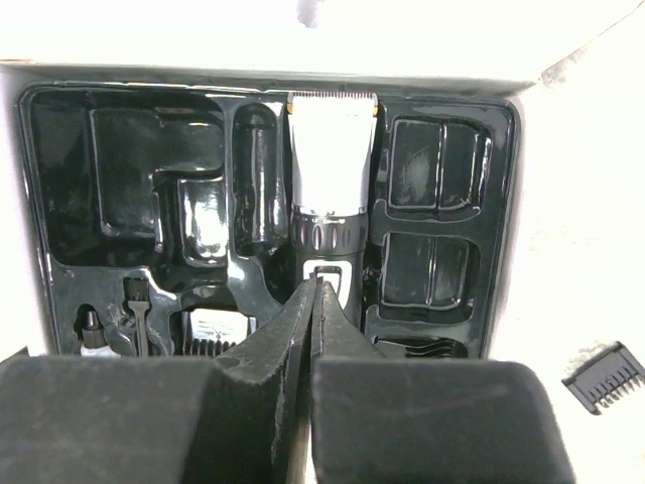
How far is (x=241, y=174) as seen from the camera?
0.211 meters

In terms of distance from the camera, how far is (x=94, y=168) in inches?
9.21

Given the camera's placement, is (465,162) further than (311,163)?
Yes

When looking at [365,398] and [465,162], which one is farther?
[465,162]

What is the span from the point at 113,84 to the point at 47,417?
8.21 inches

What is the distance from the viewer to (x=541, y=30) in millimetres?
228

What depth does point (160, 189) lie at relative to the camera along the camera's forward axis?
23.6 cm

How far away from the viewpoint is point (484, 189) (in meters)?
0.205

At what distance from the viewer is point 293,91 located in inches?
7.61

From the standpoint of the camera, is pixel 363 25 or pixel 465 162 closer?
pixel 465 162

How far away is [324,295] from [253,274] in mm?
106

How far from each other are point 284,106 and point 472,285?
141 millimetres

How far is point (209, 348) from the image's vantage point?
0.782 ft

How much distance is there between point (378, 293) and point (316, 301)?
11.6cm

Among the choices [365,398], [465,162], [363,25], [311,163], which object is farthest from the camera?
[363,25]

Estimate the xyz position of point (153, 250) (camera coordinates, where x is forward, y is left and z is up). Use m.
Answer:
(0.239, 0.107, -0.006)

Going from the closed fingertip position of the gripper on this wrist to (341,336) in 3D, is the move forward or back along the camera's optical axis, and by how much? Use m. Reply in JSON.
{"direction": "back", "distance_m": 0.058}

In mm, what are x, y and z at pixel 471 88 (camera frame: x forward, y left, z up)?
(199, -71, 76)

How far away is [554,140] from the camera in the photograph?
0.812 ft

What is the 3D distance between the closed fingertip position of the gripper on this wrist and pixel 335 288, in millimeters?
53

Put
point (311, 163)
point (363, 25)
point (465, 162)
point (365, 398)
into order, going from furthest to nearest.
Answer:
point (363, 25) → point (465, 162) → point (311, 163) → point (365, 398)

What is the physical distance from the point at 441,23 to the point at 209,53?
0.135 metres

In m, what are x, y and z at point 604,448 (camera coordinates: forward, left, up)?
(0.307, -0.214, -0.163)

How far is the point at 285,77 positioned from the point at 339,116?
0.033m

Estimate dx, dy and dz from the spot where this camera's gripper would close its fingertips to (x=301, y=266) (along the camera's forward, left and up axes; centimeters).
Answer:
(5.5, 0.9, 0.5)

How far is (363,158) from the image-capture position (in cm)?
19.1

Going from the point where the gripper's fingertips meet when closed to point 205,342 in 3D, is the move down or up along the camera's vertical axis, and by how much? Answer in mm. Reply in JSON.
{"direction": "down", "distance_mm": 43}
